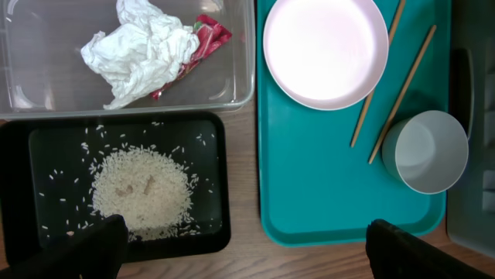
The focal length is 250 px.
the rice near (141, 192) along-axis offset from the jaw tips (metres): 0.212
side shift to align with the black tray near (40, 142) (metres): left by 0.276
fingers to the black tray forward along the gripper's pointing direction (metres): 0.224
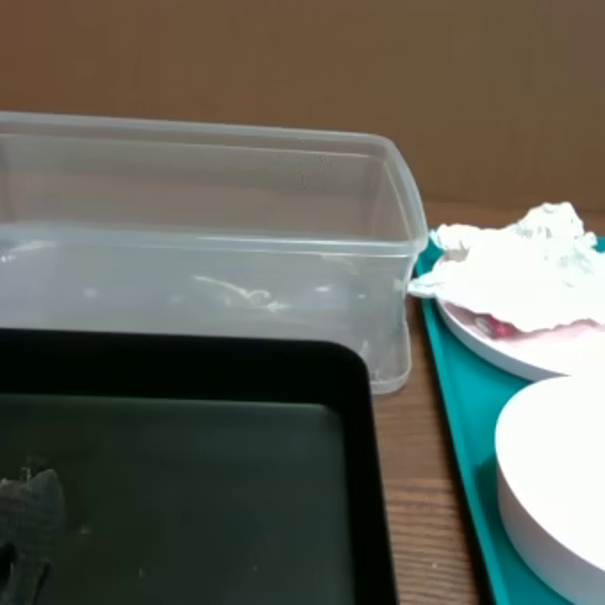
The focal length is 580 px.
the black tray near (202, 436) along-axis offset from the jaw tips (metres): 0.178
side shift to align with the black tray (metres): left by 0.076
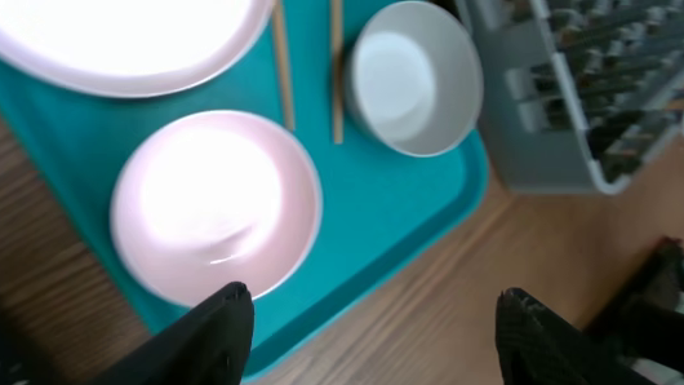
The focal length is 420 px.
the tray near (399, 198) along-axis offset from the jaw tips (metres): 0.245
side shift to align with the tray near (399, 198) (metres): right by 0.020
